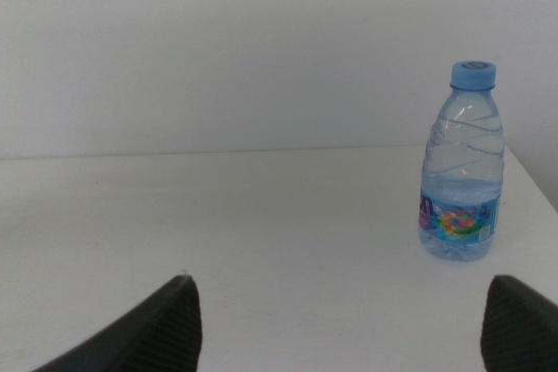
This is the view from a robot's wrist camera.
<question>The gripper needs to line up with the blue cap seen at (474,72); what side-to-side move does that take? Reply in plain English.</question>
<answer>For the fingers to line up with the blue cap seen at (474,72), the hand should shift 10.4 cm right.</answer>
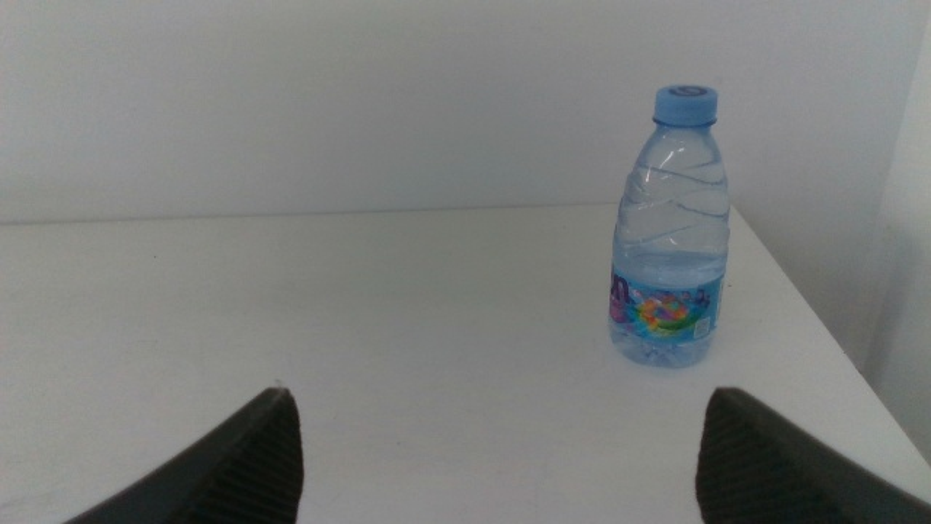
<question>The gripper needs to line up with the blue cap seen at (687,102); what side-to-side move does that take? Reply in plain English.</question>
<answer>For the fingers to line up with the blue cap seen at (687,102), the hand should shift 10.4 cm right.</answer>
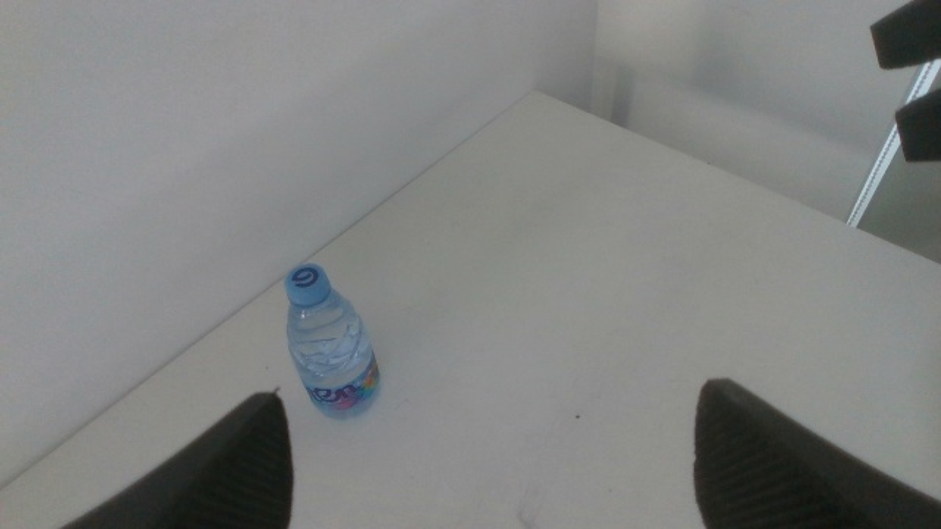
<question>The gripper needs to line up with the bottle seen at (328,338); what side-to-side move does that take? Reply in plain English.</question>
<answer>For the fingers to line up with the bottle seen at (328,338), the hand should shift 11.6 cm left.</answer>
